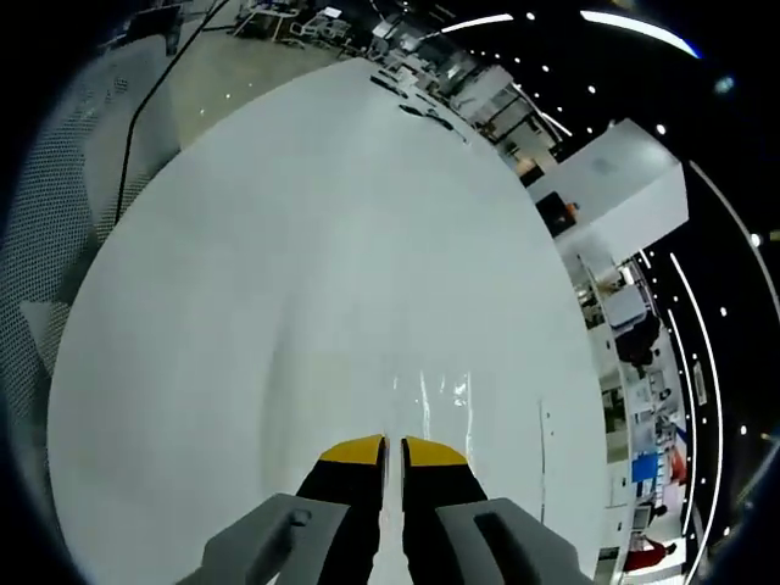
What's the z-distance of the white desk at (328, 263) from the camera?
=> About 9.0 inches
